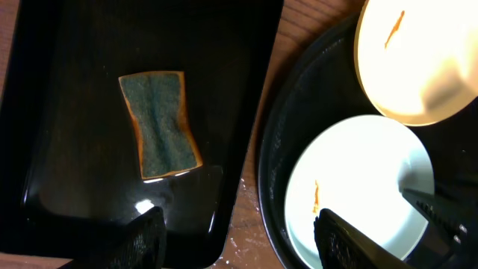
To be in line with the sponge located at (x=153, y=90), the fingertips should slide 7.2 cm to the left.
Along the camera's viewing axis, the sponge is 20.2 cm out.
The up/down move of the end effector in its own frame that lines it up with the sponge is 1.6 cm up.
